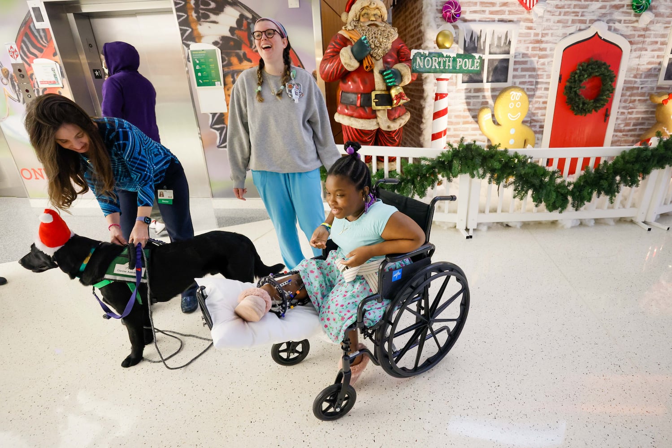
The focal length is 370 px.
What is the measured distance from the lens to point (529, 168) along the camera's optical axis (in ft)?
8.89

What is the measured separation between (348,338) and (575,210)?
2.55 m

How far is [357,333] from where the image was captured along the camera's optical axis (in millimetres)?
1635

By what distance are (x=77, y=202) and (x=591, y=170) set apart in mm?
5135

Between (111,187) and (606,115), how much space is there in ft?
15.9

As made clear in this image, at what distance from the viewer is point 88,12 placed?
3617 millimetres

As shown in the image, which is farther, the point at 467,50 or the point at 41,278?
the point at 467,50

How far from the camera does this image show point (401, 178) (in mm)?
2900

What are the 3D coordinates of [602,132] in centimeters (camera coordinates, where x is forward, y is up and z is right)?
(418, 104, 303)

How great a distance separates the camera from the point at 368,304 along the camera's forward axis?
55.4 inches

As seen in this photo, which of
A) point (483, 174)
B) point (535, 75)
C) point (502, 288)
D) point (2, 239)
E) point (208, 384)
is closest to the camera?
point (208, 384)

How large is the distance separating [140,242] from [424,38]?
131 inches

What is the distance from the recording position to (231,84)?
3.70 meters

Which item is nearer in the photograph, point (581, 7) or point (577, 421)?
point (577, 421)

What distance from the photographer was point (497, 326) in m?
1.98

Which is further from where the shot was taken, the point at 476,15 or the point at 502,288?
the point at 476,15

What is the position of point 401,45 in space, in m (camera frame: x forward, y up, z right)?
(3.11, 1.52, 0.55)

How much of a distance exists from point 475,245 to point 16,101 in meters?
4.91

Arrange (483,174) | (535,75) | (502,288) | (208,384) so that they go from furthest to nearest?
(535,75), (483,174), (502,288), (208,384)

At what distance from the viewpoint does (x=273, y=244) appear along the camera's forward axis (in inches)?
119

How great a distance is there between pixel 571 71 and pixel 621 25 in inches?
25.7

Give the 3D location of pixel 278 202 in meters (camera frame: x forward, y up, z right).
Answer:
(2.05, 0.12, -0.32)

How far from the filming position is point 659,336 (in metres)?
1.86
